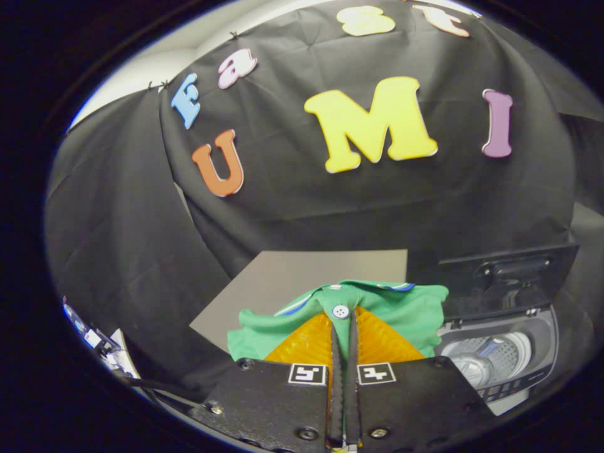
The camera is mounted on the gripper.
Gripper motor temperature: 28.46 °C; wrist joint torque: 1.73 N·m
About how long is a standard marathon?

A standard marathon is about 42.2 kilometres long.

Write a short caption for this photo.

Robot gripper at work before a dark backdrop

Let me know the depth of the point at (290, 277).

39.0 cm.

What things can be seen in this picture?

There are colourful letters on a black cloth, a green piece of fabric, a black gripper with orange fingers, and a grey object at the right.

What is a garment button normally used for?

It is used to fasten two parts of a garment together.

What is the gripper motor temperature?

28.46 °C

